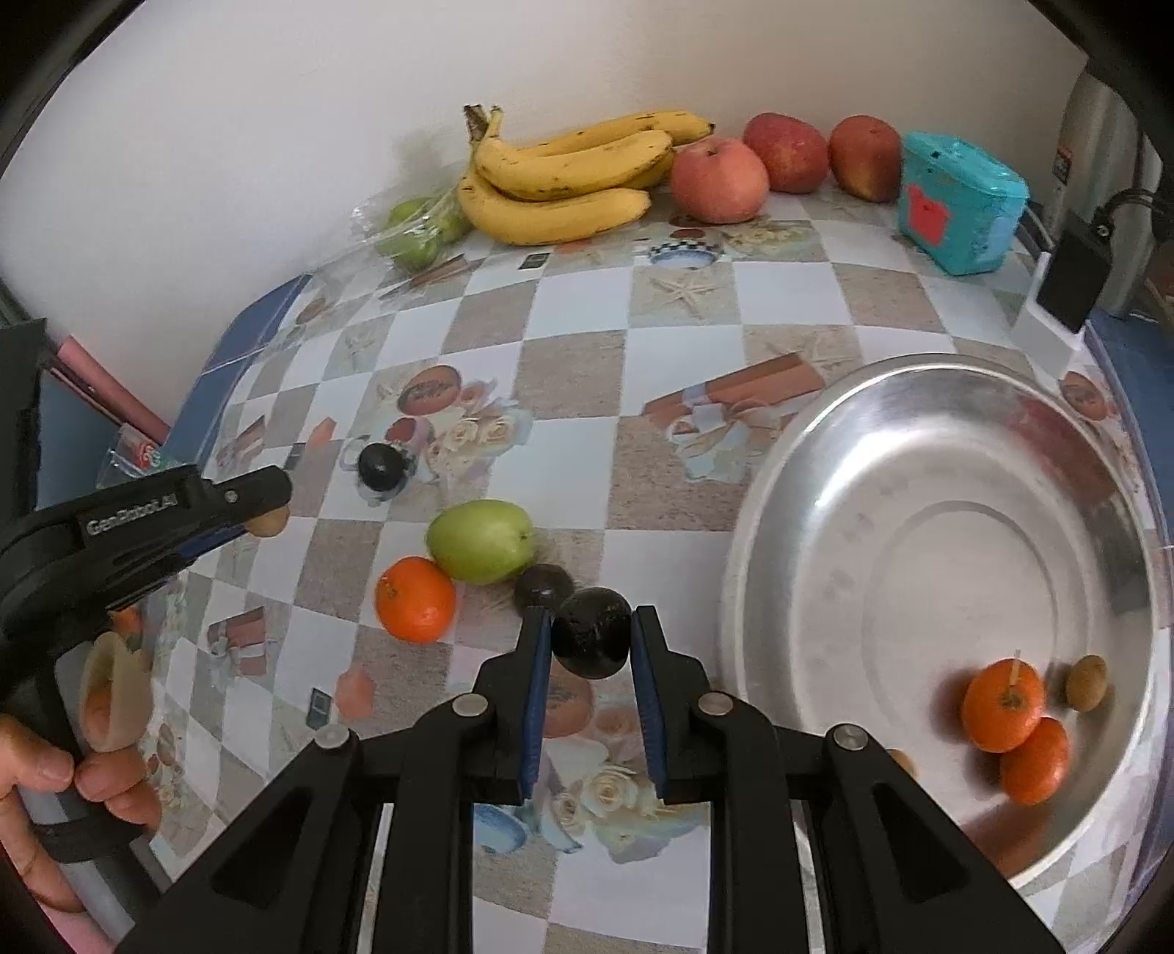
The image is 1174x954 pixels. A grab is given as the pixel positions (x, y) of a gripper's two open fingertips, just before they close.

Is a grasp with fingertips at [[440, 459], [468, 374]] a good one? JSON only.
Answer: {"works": false, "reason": "misses"}

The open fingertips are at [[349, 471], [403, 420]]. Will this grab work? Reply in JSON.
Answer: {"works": false, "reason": "misses"}

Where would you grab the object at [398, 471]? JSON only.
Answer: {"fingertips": [[363, 504], [410, 439]]}

